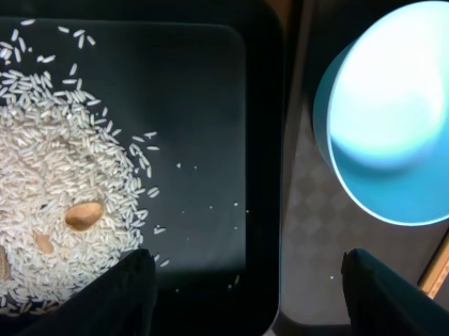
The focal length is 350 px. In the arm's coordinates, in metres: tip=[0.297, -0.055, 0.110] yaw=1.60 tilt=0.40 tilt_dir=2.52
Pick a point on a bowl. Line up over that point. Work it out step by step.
Bowl: at (420, 112)
Going straight down, the gripper lands at: (197, 174)
Error right in the picture ~ 0.149 m
Error up in the picture ~ 0.036 m
Picture right, in the arm's axes = (cos(yaw), sin(yaw)) = (cos(1.60), sin(1.60)) = (-0.029, 1.000)
Picture up, in the arm's axes = (-sin(yaw), cos(yaw)) = (-1.000, -0.029)
Move = error right * picture right + error up * picture up = 0.149 * (-0.029, 1.000) + 0.036 * (-1.000, -0.029) = (-0.040, 0.148) m
Target = tip + move = (0.297, -0.055) + (-0.040, 0.148) = (0.257, 0.093) m
Distance to move = sqrt((-0.040)**2 + 0.148**2) = 0.153 m
Lined up before the move (within 0.02 m)? 0.153 >= 0.02, so no
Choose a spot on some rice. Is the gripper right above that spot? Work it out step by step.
Rice: at (20, 165)
Going straight down, the gripper lands at: (197, 174)
Error right in the picture ~ -0.093 m
Error up in the picture ~ 0.010 m
Picture right, in the arm's axes = (cos(yaw), sin(yaw)) = (cos(1.60), sin(1.60)) = (-0.029, 1.000)
Picture up, in the arm's axes = (-sin(yaw), cos(yaw)) = (-1.000, -0.029)
Move = error right * picture right + error up * picture up = -0.093 * (-0.029, 1.000) + 0.010 * (-1.000, -0.029) = (-0.007, -0.093) m
Target = tip + move = (0.297, -0.055) + (-0.007, -0.093) = (0.290, -0.148) m
Distance to move = sqrt((-0.007)**2 + (-0.093)**2) = 0.093 m
Lined up (within 0.02 m)? 0.093 >= 0.02, so no
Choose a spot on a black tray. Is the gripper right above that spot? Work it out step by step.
Black tray: at (191, 90)
Going straight down, the gripper lands at: (197, 174)
Error right in the picture ~ -0.003 m
Error up in the picture ~ 0.048 m
Picture right, in the arm's axes = (cos(yaw), sin(yaw)) = (cos(1.60), sin(1.60)) = (-0.029, 1.000)
Picture up, in the arm's axes = (-sin(yaw), cos(yaw)) = (-1.000, -0.029)
Move = error right * picture right + error up * picture up = -0.003 * (-0.029, 1.000) + 0.048 * (-1.000, -0.029) = (-0.048, -0.004) m
Target = tip + move = (0.297, -0.055) + (-0.048, -0.004) = (0.249, -0.059) m
Distance to move = sqrt((-0.048)**2 + (-0.004)**2) = 0.048 m
Lined up (within 0.02 m)? 0.048 >= 0.02, so no
